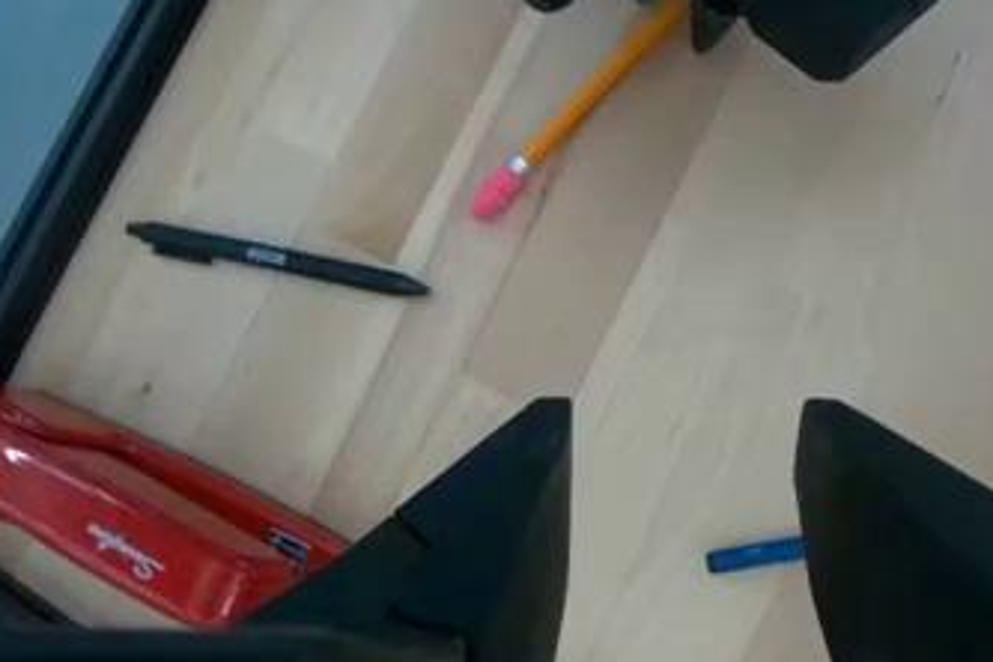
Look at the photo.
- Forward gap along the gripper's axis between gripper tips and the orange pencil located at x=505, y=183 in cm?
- about 28.1 cm
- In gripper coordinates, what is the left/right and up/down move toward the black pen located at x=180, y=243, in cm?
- left 19.3 cm, then down 7.0 cm
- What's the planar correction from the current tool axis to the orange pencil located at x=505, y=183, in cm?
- left 5.0 cm, then down 3.9 cm
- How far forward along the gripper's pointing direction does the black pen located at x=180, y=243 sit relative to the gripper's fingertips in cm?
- about 29.8 cm
